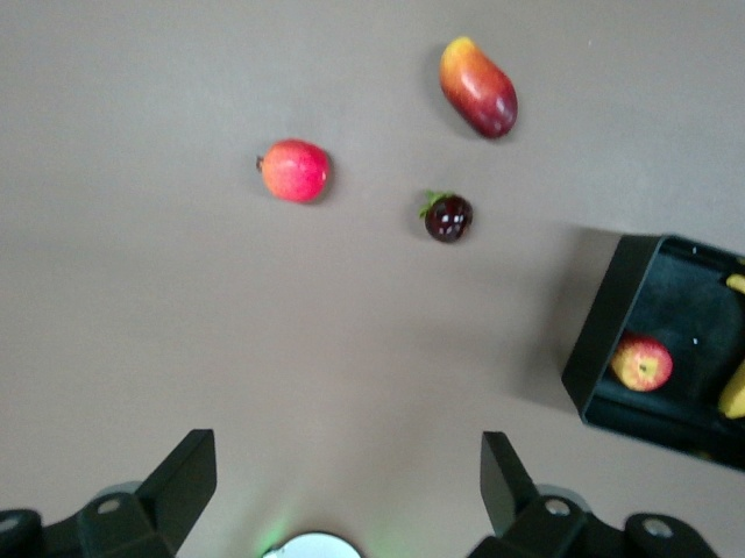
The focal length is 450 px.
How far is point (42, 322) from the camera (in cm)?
65.6
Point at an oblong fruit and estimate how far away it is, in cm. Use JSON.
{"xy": [477, 87], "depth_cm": 50.5}
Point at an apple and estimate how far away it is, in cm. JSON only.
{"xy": [643, 360], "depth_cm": 55.5}
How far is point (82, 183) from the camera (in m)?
0.609
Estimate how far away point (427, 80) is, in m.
0.558
